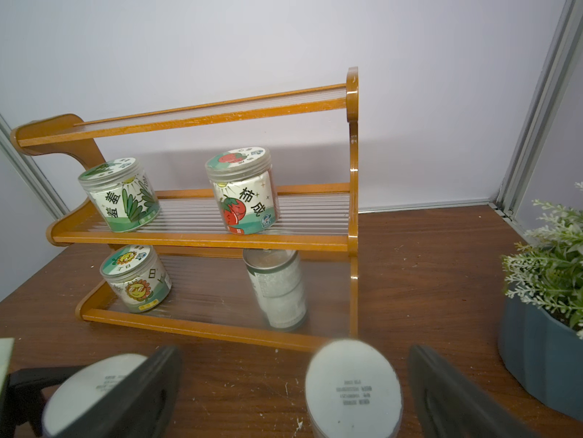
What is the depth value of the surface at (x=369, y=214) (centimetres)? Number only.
61.2
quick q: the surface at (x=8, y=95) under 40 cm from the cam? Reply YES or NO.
NO
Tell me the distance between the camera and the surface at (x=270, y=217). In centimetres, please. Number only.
33.1
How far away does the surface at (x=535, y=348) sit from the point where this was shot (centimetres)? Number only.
24.0
